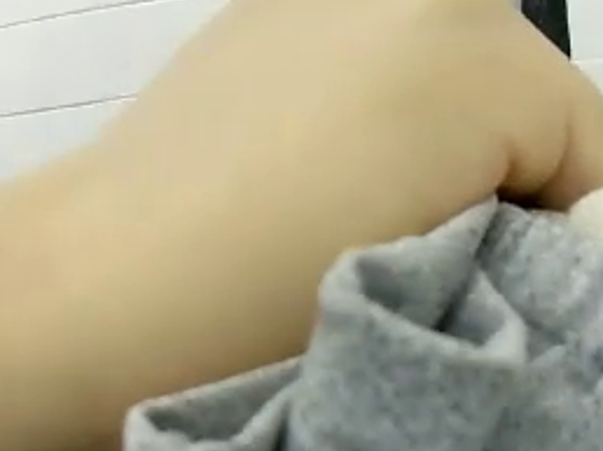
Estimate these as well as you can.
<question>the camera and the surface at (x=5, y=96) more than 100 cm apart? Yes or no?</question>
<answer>Yes.</answer>
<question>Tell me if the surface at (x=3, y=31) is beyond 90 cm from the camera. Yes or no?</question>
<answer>Yes.</answer>
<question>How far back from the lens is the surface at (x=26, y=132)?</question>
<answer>About 176 cm.</answer>
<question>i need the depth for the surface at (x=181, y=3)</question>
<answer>About 171 cm.</answer>
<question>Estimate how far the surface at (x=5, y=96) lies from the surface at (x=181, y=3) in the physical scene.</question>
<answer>About 43 cm.</answer>
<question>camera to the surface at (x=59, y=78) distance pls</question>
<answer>About 174 cm.</answer>
